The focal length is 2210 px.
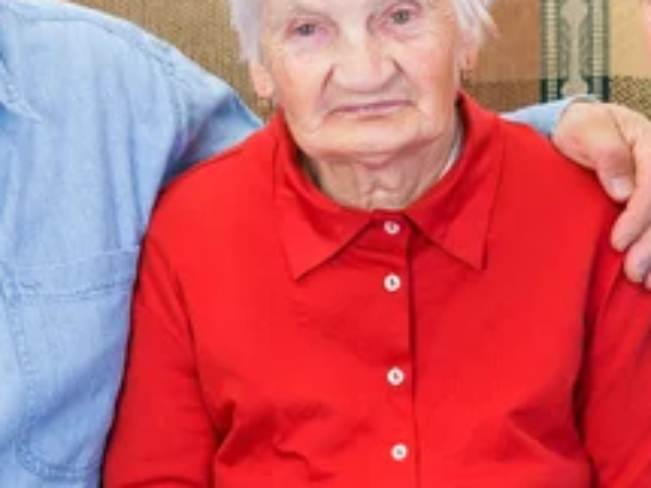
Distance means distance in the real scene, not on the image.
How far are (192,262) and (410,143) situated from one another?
261mm

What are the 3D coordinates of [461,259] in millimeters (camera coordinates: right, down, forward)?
(132, 15, 2138)

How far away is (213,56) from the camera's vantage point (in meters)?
2.50

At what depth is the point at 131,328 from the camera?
2.22 metres

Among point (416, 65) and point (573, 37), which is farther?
point (573, 37)

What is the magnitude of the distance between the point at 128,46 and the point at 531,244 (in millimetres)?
493

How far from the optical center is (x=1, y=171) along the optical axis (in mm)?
2208

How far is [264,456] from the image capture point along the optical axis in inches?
84.2

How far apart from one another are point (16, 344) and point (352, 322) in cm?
33

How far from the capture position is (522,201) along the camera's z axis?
7.16ft

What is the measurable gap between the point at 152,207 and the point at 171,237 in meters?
0.07

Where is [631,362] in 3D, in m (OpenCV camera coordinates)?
(0.29, 0.11, 2.13)

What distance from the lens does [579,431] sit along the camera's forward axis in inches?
85.4

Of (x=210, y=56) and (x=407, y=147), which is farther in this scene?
(x=210, y=56)

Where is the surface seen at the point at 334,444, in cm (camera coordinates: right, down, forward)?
(1, 19, 210)

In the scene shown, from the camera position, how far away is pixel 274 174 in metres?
2.21

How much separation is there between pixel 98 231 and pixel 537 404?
1.56 ft

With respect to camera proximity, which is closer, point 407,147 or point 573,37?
point 407,147

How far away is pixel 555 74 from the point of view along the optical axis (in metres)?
2.52

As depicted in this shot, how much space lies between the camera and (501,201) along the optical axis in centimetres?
218

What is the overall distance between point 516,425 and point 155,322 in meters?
0.37
